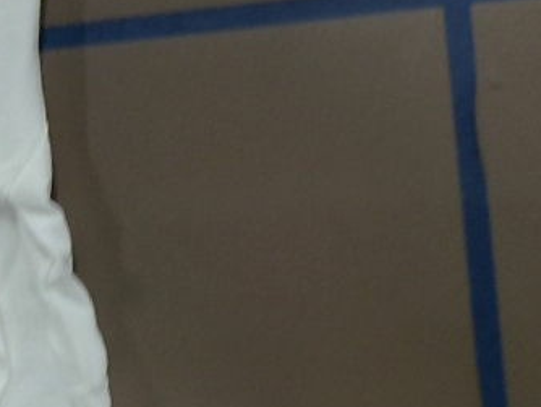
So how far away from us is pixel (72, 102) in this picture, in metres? 0.30 metres
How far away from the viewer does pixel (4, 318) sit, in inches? 11 inches
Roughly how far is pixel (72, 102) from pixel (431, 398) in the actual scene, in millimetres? 181 millimetres
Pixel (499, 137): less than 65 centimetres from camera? yep
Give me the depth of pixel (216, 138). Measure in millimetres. 295 millimetres
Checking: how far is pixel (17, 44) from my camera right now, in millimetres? 299 millimetres
